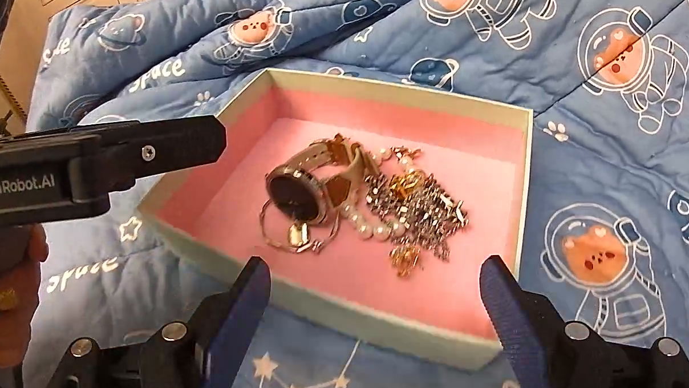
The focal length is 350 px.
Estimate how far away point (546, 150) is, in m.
0.239
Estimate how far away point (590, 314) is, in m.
0.153
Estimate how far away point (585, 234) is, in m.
0.188
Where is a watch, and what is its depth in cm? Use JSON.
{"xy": [306, 198], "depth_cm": 19.9}
